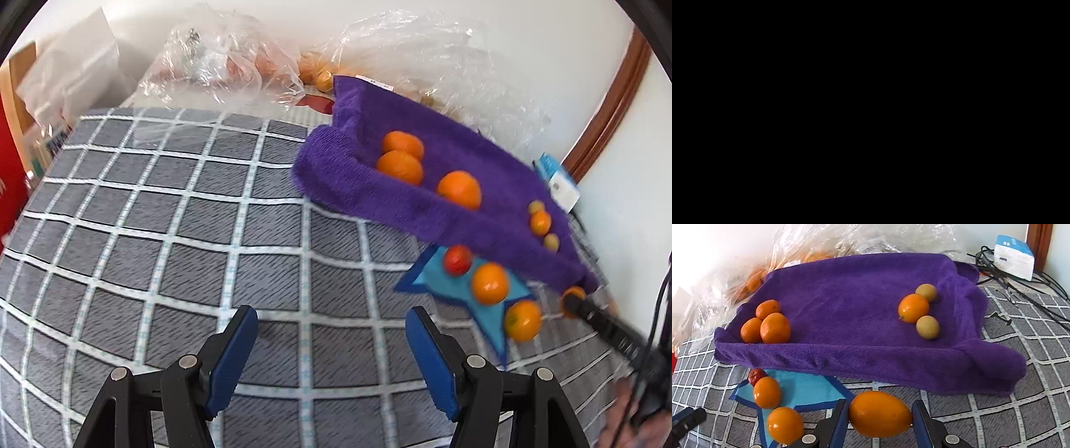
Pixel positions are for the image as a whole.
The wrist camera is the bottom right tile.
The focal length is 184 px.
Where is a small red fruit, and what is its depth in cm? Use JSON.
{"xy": [757, 376], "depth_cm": 16.9}
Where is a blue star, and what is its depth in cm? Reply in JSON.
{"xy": [805, 385], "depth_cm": 17.6}
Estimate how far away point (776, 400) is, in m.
0.15
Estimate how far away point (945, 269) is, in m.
0.23
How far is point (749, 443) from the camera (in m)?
0.14
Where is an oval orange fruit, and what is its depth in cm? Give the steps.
Pixel: (880, 414)
Edge pixels: (880, 391), (880, 438)
Span in pixels = 438 - 391 = 47 px
Real span ~ 3.0 cm
Distance = focal length * real span / span in pixels = 184 * 3.0 / 47 = 11.7 cm
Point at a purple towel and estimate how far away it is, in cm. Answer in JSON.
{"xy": [853, 316], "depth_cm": 22.5}
